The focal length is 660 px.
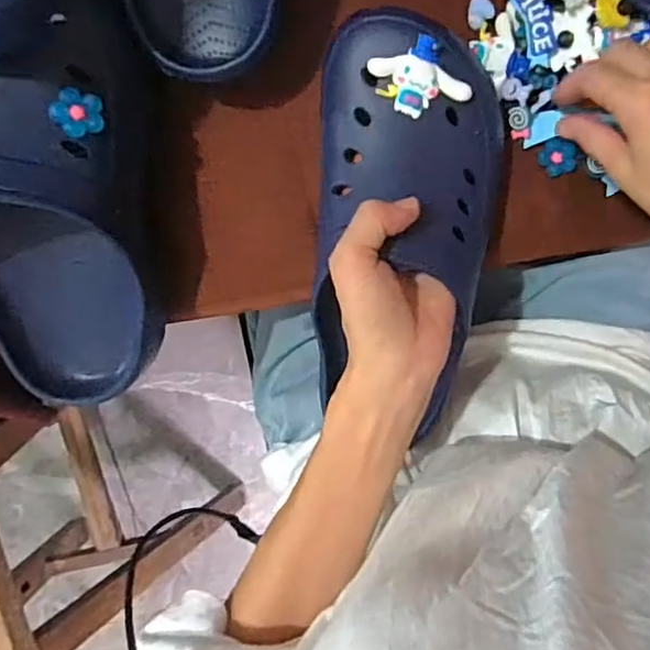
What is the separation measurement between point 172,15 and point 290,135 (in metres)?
0.10

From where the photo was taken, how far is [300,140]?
0.46 m

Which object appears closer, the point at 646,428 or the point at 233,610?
the point at 233,610

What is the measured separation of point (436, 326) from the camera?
0.35 m

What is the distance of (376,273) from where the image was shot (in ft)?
1.08

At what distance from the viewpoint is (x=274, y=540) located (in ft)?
1.21

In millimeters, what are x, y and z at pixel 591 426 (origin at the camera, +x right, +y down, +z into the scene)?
(188, 70, 434)

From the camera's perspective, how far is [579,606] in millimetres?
239

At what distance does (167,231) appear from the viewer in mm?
447

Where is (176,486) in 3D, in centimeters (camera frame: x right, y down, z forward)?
(-24.4, 28.4, 126.7)

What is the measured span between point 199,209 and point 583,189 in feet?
0.84

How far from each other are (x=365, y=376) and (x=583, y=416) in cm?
19.5

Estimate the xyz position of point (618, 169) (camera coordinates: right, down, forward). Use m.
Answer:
(0.168, -0.088, 0.341)

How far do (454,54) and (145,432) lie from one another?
1027 millimetres

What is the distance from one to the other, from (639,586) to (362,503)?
155mm

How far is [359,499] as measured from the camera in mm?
364

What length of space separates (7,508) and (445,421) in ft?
3.76

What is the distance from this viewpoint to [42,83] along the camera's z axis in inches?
14.49

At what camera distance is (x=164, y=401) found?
4.020 feet
